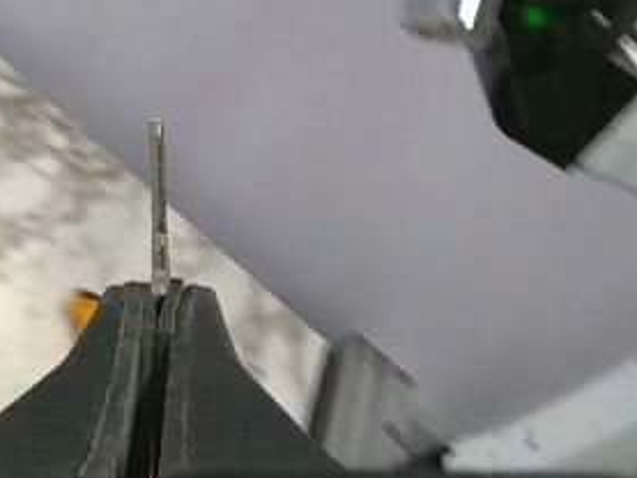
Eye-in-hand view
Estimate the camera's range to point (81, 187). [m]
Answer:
0.815
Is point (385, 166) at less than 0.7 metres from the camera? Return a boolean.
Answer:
false
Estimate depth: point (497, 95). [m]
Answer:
0.437
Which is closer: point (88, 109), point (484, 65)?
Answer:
point (484, 65)
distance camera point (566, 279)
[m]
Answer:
0.917
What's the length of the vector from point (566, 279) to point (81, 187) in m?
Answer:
0.477
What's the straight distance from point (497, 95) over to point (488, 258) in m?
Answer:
0.496
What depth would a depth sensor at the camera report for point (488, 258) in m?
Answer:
0.919
